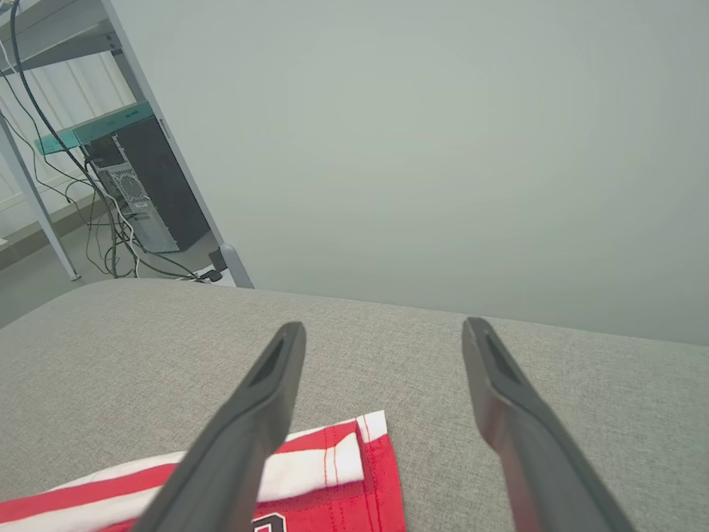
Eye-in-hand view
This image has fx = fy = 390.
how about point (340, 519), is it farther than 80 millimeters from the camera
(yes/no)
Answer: Yes
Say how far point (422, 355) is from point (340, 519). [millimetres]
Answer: 131
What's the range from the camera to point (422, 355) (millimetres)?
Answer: 283
